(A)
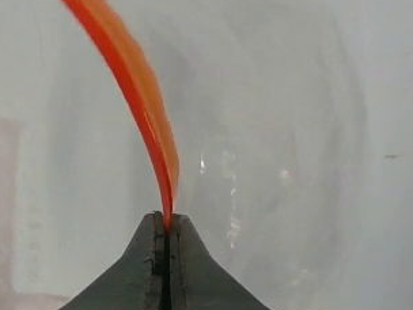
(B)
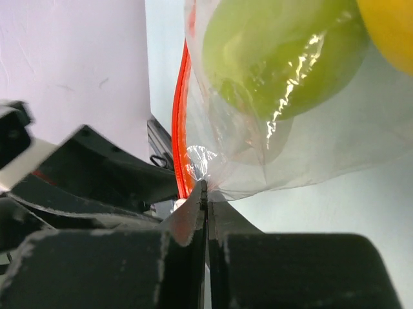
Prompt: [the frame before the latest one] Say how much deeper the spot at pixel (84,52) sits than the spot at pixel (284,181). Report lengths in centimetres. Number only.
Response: 5.5

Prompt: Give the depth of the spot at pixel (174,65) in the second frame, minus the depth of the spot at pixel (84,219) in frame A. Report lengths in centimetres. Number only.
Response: 6.7

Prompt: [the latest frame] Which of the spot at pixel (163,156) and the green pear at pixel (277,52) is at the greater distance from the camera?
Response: spot at pixel (163,156)

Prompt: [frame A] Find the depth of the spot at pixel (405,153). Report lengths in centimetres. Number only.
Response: 35.0

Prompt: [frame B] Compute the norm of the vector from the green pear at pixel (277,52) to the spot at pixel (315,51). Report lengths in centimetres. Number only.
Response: 2.0

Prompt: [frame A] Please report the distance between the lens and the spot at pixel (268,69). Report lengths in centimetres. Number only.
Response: 37.9

